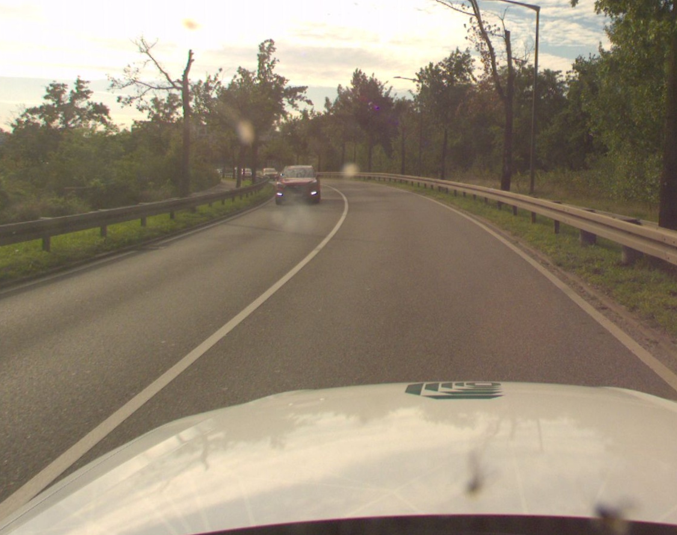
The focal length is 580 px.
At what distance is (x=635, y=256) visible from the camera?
730cm

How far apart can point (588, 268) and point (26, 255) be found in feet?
30.1

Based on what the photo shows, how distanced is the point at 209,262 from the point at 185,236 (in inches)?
190

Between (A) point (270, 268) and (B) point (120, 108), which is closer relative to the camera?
(A) point (270, 268)

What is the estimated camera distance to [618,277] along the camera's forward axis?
6.67 metres

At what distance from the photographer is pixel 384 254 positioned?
10433 millimetres

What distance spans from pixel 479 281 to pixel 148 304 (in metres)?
3.96

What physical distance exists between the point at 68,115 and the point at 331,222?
23.3m

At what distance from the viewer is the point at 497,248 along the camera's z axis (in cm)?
1035

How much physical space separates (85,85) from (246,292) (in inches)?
1304

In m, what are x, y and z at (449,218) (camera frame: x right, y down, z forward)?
(3.26, -1.37, 16.65)

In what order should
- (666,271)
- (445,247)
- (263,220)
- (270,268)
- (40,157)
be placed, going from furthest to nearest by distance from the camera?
(40,157) → (263,220) → (445,247) → (270,268) → (666,271)

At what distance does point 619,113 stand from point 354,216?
9.58 metres

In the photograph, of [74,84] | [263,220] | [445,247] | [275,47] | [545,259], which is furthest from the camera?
[275,47]

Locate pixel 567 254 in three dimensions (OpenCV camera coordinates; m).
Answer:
(3.50, -0.15, 8.54)

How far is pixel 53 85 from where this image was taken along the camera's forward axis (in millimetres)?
35278

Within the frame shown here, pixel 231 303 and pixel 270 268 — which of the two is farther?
pixel 270 268

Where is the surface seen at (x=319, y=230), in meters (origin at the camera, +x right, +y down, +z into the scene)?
(-0.39, -0.92, 15.00)

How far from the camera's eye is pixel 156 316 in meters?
6.79

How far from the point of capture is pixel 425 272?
837 centimetres

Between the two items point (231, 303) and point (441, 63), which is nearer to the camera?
point (231, 303)

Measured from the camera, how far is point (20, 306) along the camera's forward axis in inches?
310

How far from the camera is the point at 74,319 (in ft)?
22.7
